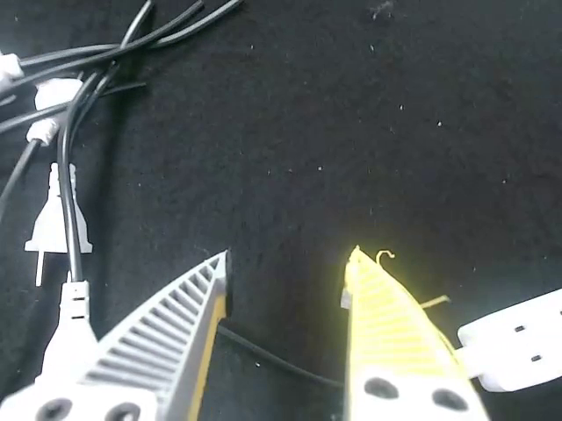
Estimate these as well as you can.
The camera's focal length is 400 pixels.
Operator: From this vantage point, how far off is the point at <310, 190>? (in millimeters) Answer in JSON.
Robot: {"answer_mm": 198}
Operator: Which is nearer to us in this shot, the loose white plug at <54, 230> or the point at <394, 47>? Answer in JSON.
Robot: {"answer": "loose white plug at <54, 230>"}
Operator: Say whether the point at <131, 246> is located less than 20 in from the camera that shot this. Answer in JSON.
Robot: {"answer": true}
